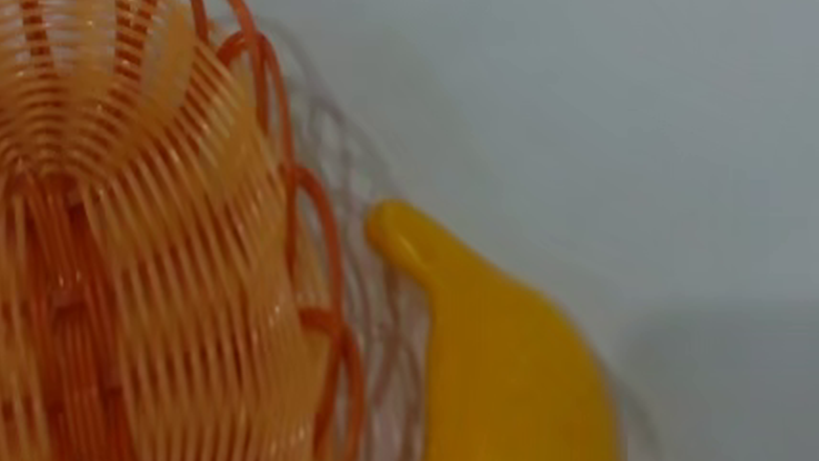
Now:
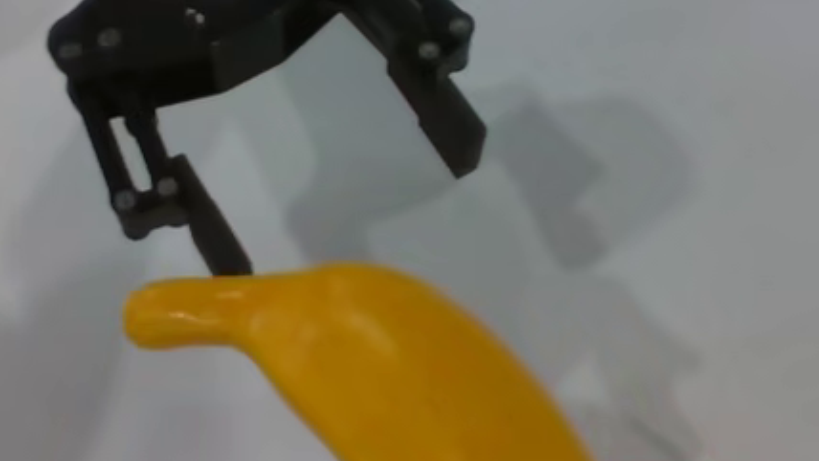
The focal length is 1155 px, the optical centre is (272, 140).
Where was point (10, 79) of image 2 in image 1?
out of view
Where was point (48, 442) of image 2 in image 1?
out of view
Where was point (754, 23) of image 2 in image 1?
out of view
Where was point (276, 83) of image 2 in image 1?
out of view
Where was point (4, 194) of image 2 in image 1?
out of view
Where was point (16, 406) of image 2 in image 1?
out of view
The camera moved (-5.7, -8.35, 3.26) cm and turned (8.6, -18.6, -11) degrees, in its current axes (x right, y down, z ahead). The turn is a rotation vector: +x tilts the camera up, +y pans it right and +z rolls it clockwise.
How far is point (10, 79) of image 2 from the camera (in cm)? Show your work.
In image 1: out of view, so can't triangulate
Depth by eye ≈ 53.0 cm
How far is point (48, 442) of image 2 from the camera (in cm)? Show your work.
In image 1: out of view, so can't triangulate
Depth by eye ≈ 38.7 cm
